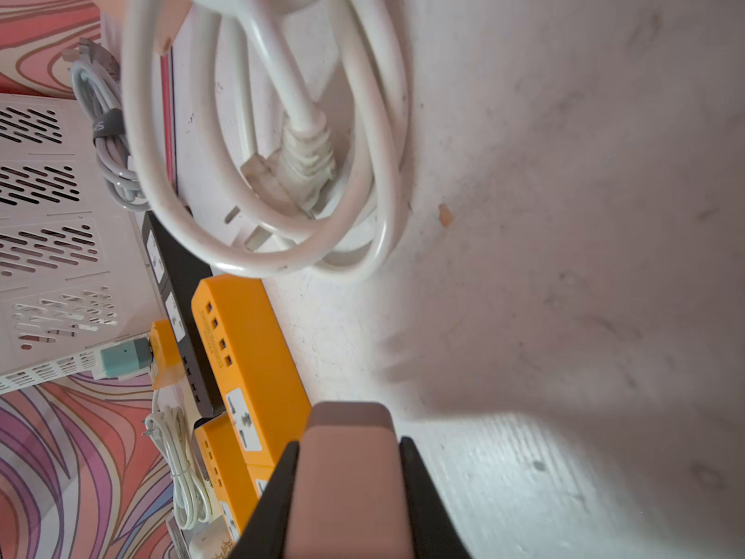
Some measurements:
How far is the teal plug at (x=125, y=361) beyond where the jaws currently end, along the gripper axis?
21.4 centimetres.

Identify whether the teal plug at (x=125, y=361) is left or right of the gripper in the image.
Left.

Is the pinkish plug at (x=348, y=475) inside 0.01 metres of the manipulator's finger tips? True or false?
False.

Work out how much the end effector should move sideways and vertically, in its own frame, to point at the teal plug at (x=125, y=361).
25.5 centimetres to the left, then 14.9 centimetres down.

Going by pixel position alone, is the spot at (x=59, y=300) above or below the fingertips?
Above.

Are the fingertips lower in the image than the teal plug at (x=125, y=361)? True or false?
True.

